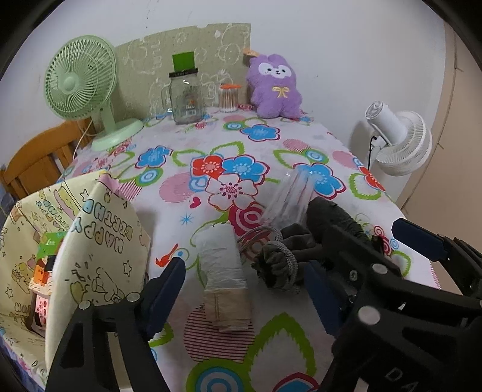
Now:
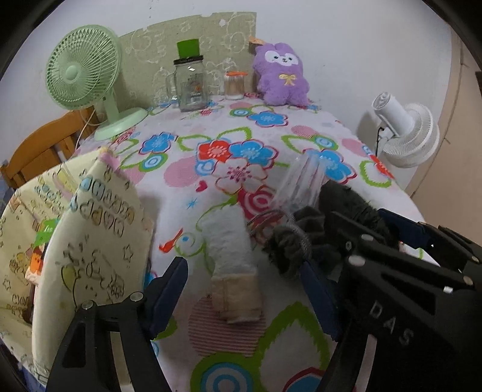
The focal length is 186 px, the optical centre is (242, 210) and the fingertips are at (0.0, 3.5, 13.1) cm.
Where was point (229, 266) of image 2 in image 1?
[220, 280]
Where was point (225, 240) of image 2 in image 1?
[216, 256]
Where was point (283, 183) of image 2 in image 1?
[272, 200]
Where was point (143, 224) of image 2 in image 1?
[141, 240]
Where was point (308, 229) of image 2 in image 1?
[294, 246]
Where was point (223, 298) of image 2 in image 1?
[215, 309]
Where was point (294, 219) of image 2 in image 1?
[281, 237]
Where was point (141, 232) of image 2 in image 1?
[138, 248]
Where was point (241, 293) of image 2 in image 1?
[231, 305]
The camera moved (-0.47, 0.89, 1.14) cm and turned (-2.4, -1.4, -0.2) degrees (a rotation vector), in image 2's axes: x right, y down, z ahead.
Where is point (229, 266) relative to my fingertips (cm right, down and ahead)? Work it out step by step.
Match in image 1: (220, 280)
Lens distortion: small
Corrected for the turn = (220, 280) rotated by (2.4, 1.4, 0.2) degrees = (225, 271)
Parallax in y = 271 - 266 = 5 px, too small to triangulate
Depth by eye: about 12.9 cm
Right of the camera = (x - centre x) * depth / focal length = (229 - 242) * 12.9 / 186 = -0.9 cm
Down from the camera = (y - centre y) * depth / focal length = (266 - 210) * 12.9 / 186 = 3.9 cm
Offset = (right, down, depth) - fingertips = (-0.9, 3.9, 12.9) - (0.0, 3.5, 13.1) = (-0.9, 0.4, -0.2) cm
Between the fingers? yes
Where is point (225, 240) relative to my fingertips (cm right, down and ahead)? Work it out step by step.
Match in image 1: (216, 256)
Lens distortion: small
Corrected for the turn = (216, 256) rotated by (2.4, 1.4, 0.2) degrees = (221, 248)
Parallax in y = 248 - 240 = 8 px, too small to triangulate
Depth by eye: about 14.1 cm
Right of the camera = (x - centre x) * depth / focal length = (225 - 242) * 14.1 / 186 = -1.3 cm
Down from the camera = (y - centre y) * depth / focal length = (240 - 210) * 14.1 / 186 = 2.3 cm
Offset = (right, down, depth) - fingertips = (-1.3, 2.3, 14.1) - (0.0, 3.5, 13.1) = (-1.3, -1.2, 1.0) cm
Between the fingers? maybe
